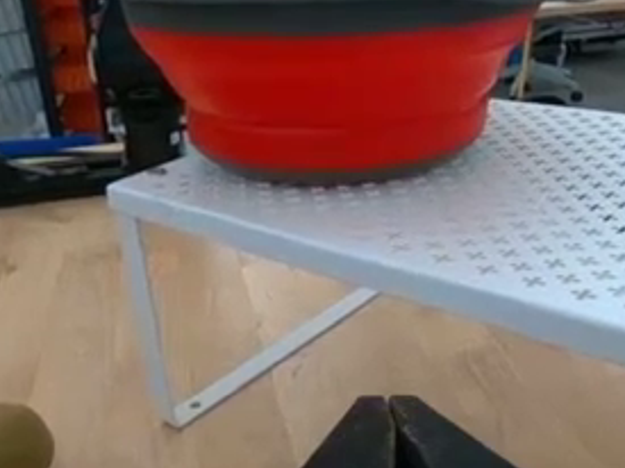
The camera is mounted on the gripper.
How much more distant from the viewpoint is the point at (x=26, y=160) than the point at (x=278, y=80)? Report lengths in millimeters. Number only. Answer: 527
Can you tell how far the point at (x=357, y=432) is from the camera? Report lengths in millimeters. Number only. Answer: 88
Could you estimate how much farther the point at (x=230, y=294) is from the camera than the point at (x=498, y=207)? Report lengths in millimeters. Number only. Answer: 248
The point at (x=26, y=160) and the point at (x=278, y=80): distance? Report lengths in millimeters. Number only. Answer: 603
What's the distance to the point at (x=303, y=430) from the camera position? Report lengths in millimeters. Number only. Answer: 378
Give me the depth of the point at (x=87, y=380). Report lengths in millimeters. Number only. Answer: 434
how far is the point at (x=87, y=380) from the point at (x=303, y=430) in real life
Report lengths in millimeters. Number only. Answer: 142
